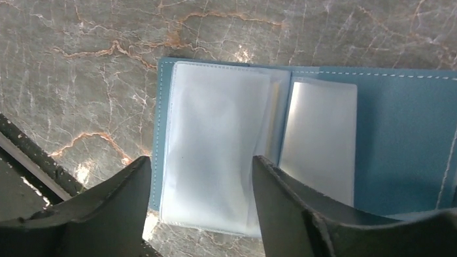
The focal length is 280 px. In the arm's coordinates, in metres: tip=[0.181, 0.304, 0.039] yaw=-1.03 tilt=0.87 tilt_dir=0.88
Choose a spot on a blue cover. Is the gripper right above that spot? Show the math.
Blue cover: at (416, 102)
Where the gripper would land: (211, 156)
Offset right in the image: about 0.098 m
Offset up in the image: about 0.031 m
Image right, in the arm's axes = (cos(yaw), sin(yaw)) = (cos(-1.03), sin(-1.03)) = (0.515, -0.857)
Image up, in the arm's axes = (-sin(yaw), cos(yaw)) = (0.857, 0.515)
Move = offset right * image right + offset up * image up = 0.098 * (0.515, -0.857) + 0.031 * (0.857, 0.515) = (0.077, -0.068) m
Target = tip + move = (0.181, 0.304) + (0.077, -0.068) = (0.258, 0.236) m
Length of the move = sqrt(0.077^2 + (-0.068)^2) = 0.103 m
Lined up (within 0.02 m)? 0.103 >= 0.02, so no
